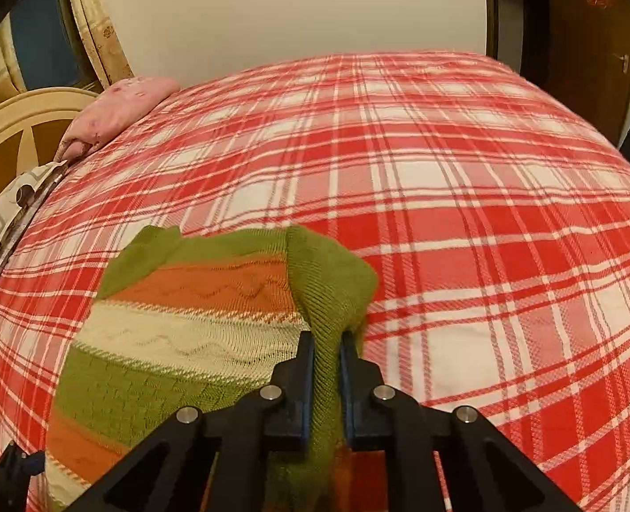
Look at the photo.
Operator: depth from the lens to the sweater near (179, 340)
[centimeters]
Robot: It's about 12.4cm away.
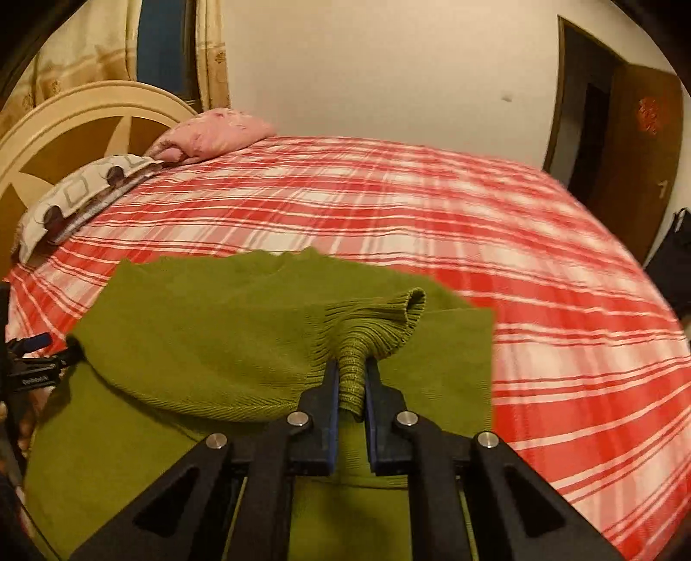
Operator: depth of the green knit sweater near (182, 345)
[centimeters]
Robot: It's about 18.9cm away.
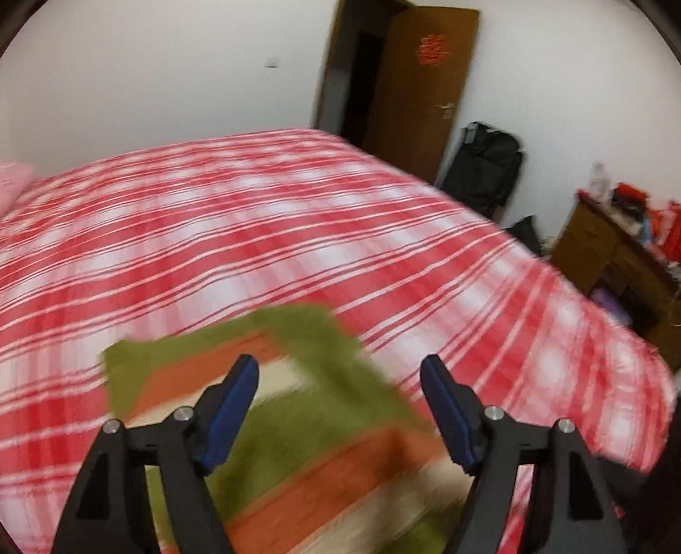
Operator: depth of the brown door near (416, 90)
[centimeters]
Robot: It's about 195.7cm away.
